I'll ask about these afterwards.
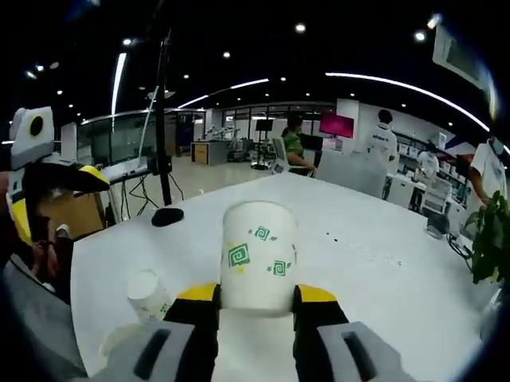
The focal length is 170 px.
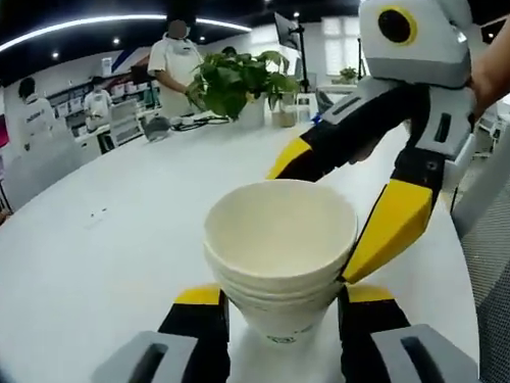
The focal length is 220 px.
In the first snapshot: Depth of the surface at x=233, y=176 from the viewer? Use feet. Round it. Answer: 13 feet.
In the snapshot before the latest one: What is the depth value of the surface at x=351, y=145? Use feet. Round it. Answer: 13 feet.
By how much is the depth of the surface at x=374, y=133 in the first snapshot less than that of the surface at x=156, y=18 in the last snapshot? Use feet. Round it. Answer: 4 feet.
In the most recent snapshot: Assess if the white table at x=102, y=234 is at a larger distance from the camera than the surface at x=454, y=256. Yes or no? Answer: Yes.
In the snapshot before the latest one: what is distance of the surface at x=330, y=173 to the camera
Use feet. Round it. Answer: 3 feet.
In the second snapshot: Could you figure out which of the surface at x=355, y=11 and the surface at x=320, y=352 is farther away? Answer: The surface at x=355, y=11.
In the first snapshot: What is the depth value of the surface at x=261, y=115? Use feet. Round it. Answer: 18 feet.
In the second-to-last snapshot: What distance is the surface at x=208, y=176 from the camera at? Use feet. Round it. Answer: 12 feet.
